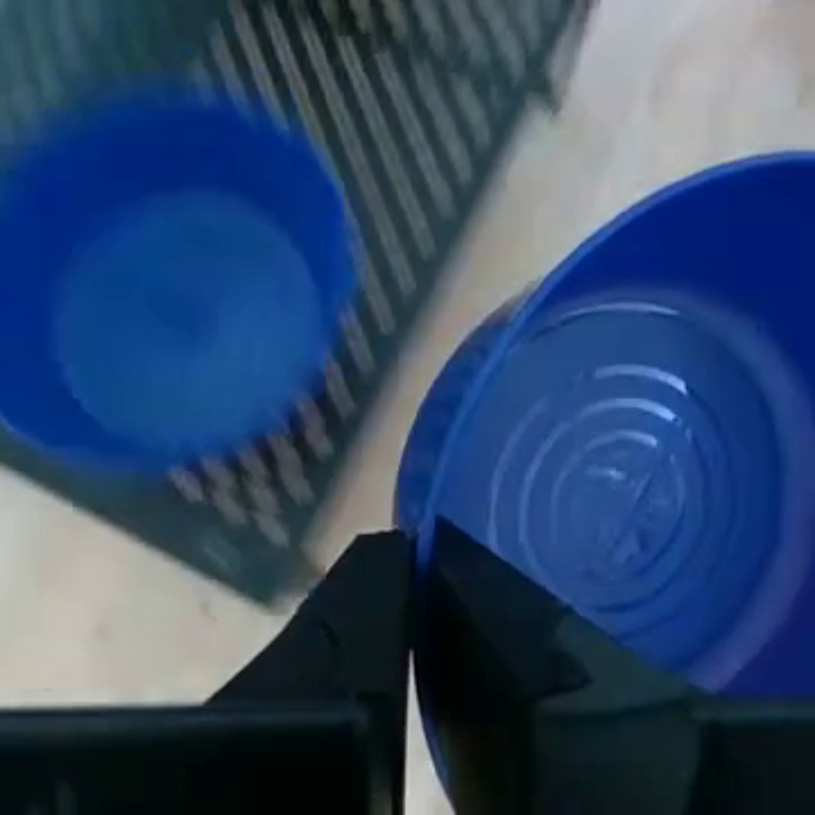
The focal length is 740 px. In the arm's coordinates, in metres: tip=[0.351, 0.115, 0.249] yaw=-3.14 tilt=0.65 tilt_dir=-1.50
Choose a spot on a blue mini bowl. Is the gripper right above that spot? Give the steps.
Blue mini bowl: at (157, 284)
Spot straight below the gripper: (388, 592)
Error right in the image ~ -0.077 m
Error up in the image ~ 0.104 m
Image right, in the arm's axes = (cos(yaw), sin(yaw)) = (cos(-3.14), sin(-3.14)) = (-1.000, -0.002)
Image up, in the arm's axes = (-sin(yaw), cos(yaw)) = (0.002, -1.000)
Move = error right * image right + error up * image up = -0.077 * (-1.000, -0.002) + 0.104 * (0.002, -1.000) = (0.077, -0.104) m
Target = tip + move = (0.351, 0.115) + (0.077, -0.104) = (0.428, 0.011) m
Distance to move = sqrt(0.077**2 + (-0.104)**2) = 0.129 m
Lined up (within 0.02 m)? 0.129 >= 0.02, so no
